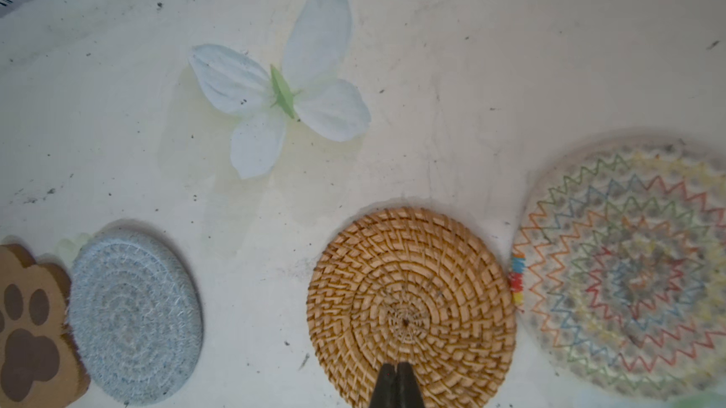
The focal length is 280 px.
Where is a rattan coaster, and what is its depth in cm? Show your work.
Position in the image: (410, 298)
Endpoints: (308, 296), (514, 333)
Size in pixels = √((514 - 308)² + (333 - 296)²) = 209 px
Actual size ≈ 10.6 cm
Depth = focal length · actual size / size in pixels = 280 · 10.6 / 209 = 14.2 cm
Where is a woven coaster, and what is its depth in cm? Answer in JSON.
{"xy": [651, 273], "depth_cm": 12.4}
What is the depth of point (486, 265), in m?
0.136
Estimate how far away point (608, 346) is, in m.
0.130
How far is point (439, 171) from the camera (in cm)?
14.3
